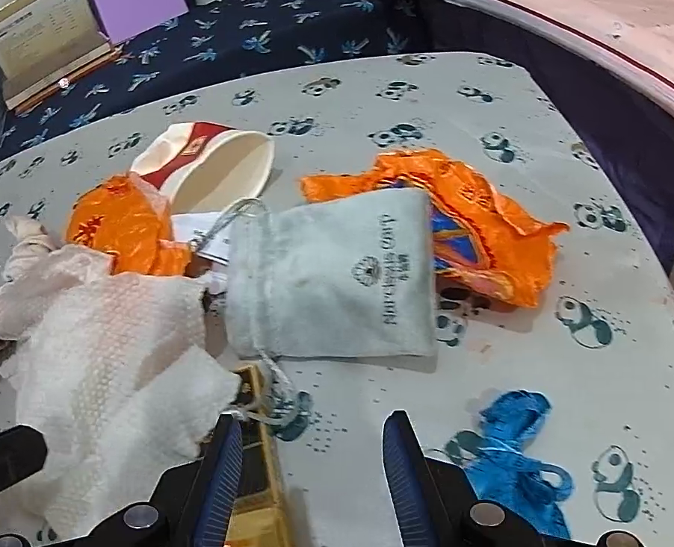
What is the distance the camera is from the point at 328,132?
1.089 feet

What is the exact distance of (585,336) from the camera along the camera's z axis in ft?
0.64

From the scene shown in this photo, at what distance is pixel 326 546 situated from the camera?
15.6 cm

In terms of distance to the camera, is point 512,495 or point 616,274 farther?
point 616,274

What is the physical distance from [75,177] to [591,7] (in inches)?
21.14

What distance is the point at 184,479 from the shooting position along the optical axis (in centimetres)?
8.5

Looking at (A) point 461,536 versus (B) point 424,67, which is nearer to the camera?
(A) point 461,536

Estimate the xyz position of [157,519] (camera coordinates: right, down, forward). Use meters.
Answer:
(-0.032, 0.043, 0.069)

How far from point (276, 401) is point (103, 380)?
8.1 cm

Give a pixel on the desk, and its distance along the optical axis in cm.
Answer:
(508,342), 20.2 cm

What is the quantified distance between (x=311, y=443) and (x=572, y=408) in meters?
0.11

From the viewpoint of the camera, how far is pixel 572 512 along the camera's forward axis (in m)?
0.15

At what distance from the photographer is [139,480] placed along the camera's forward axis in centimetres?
16.1

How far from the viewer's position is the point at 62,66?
633mm

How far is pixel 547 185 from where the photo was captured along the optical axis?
0.27 metres

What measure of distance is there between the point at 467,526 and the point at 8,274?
0.30 meters

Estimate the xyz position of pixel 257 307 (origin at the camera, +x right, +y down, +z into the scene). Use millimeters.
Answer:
(-36, 15, 208)
